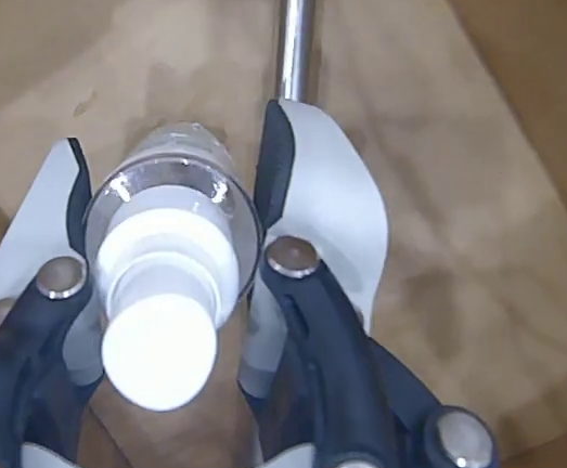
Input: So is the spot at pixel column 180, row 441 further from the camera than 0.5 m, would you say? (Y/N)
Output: N
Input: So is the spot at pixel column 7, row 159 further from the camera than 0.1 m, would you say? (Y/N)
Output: Y
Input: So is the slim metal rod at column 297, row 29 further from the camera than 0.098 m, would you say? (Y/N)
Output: Y
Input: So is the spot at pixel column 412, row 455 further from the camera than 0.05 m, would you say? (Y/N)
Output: Y
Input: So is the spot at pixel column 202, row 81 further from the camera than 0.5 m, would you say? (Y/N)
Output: N
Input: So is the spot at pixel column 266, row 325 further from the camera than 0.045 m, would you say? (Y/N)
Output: Y
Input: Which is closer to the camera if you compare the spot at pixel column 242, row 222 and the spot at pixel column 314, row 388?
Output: The spot at pixel column 314, row 388
